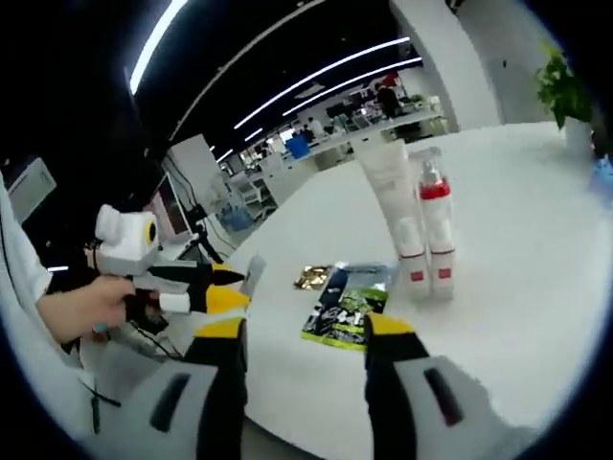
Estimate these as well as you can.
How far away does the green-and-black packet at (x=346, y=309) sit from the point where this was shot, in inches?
10.5 in
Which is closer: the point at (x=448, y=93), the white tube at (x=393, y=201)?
the white tube at (x=393, y=201)
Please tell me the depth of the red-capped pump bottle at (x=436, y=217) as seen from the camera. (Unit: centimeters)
16.0 cm
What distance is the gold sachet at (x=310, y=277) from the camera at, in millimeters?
376 mm
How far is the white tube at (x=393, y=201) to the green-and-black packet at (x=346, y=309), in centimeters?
16.0 cm
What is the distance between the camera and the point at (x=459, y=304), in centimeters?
17.6 cm
